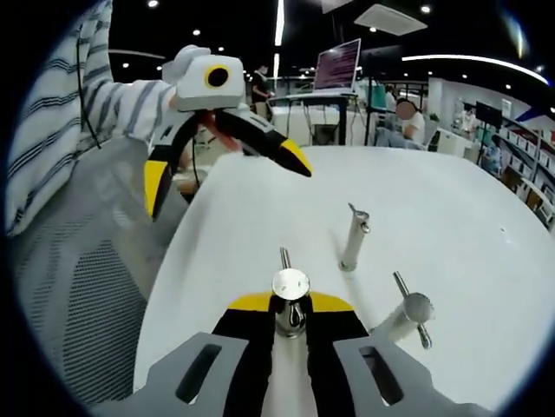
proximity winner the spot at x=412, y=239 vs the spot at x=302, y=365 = spot at x=302, y=365
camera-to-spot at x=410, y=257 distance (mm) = 169
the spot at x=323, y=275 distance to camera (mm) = 164
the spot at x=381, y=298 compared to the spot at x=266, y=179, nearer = spot at x=381, y=298
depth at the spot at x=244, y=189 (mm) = 313
